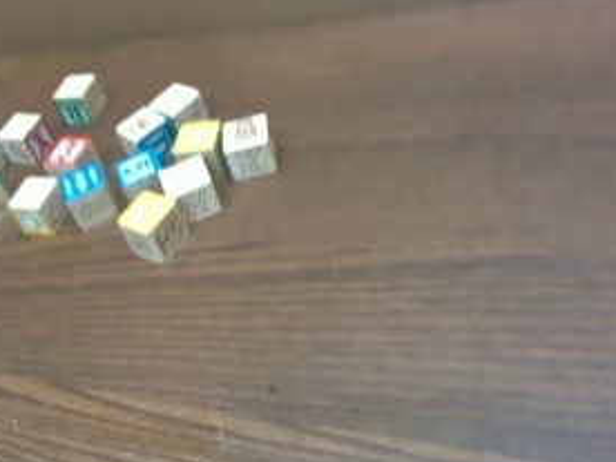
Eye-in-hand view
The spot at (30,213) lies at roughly 493 millimeters from the camera.
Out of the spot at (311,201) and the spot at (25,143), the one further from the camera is the spot at (25,143).
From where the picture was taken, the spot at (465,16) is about 586 millimeters away.
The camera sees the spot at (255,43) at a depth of 631 millimeters.
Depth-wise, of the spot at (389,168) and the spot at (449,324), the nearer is the spot at (449,324).
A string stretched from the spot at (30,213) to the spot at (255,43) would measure 250 millimeters.
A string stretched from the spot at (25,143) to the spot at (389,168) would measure 286 millimeters.
